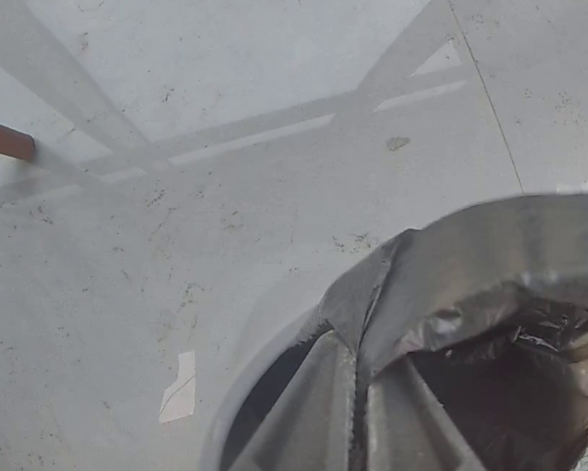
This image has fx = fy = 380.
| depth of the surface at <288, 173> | 0.427 metres |
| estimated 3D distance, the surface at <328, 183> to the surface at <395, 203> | 0.086 metres |
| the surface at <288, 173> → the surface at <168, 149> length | 0.137 metres |
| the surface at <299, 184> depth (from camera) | 0.429 metres |
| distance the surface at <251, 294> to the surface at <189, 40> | 0.302 metres |
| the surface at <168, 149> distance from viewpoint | 0.406 metres |
